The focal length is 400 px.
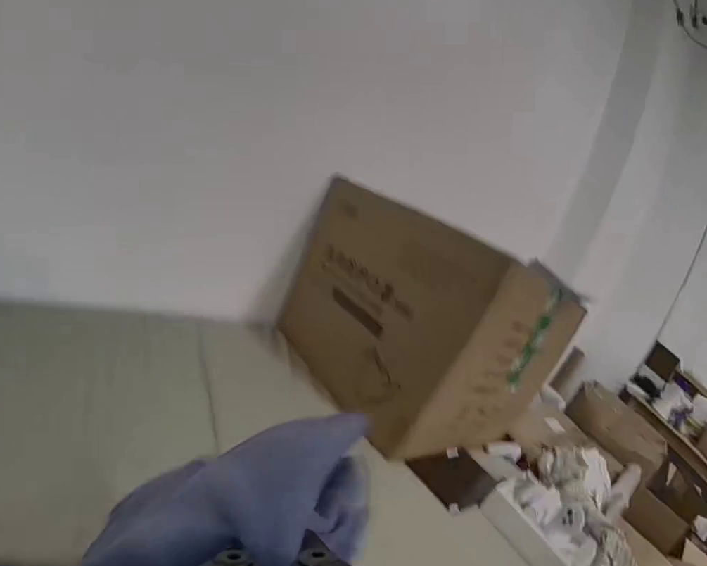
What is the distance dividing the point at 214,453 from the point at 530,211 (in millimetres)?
1687

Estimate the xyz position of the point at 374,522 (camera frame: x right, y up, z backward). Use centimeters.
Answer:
(4.7, -37.6, -56.3)

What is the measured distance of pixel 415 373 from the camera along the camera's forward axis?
81.9 cm

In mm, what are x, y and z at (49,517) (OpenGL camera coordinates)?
(-343, -257, -306)

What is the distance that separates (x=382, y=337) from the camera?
0.900 m

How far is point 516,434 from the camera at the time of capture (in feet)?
3.592

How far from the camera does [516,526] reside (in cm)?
68.4

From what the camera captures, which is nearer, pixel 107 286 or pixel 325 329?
pixel 107 286

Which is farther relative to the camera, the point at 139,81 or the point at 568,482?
the point at 568,482

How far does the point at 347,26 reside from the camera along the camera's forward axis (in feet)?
3.105

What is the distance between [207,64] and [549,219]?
1.685 m

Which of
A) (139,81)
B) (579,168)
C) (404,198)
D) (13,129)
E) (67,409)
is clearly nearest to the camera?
(67,409)

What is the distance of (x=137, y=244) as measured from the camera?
0.869 m

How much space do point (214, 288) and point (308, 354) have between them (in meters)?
0.315

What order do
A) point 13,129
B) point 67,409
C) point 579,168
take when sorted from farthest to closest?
1. point 579,168
2. point 13,129
3. point 67,409

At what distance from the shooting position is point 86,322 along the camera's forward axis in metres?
0.725

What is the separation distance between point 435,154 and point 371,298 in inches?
24.57

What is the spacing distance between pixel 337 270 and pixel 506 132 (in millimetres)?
922

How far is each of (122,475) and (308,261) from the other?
0.820 m

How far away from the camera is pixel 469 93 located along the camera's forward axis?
4.144 feet

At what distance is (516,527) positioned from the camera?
683mm

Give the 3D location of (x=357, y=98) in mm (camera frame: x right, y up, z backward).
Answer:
(27, 514, -1059)
